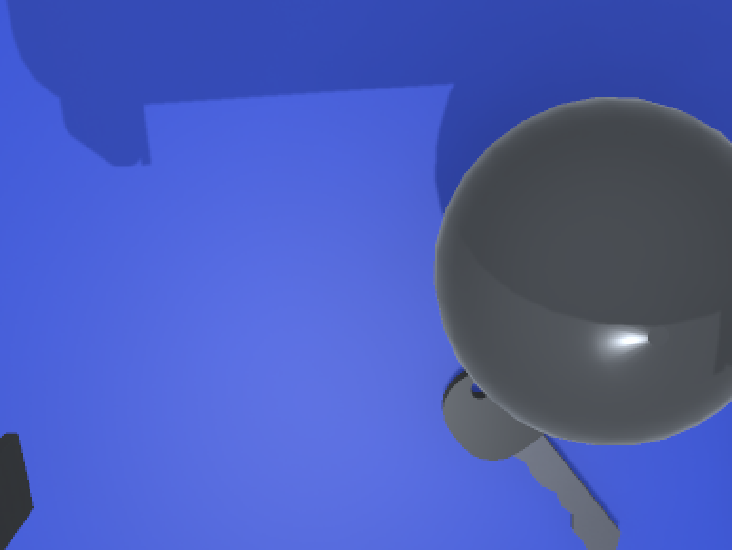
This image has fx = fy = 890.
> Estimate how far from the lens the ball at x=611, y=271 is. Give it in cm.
11.8
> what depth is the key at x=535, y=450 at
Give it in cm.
18.4
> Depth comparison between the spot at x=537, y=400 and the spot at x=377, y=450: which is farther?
spot at x=377, y=450
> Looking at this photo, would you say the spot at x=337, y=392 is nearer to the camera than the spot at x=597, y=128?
no
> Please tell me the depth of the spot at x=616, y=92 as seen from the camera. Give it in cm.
16.4
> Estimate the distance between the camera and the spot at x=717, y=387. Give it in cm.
12.5
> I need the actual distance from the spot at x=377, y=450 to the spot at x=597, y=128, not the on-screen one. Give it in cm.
8.9
